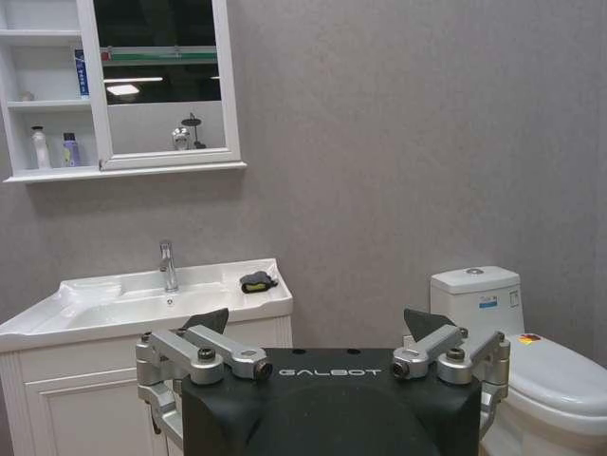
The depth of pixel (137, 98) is 4 ft.
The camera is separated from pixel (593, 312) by 6 ft.
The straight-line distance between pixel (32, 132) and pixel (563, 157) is 7 ft.
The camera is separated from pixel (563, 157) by 5 ft.
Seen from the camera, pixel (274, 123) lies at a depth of 5 ft.
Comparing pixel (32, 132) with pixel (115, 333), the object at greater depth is pixel (32, 132).
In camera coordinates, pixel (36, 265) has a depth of 4 ft.
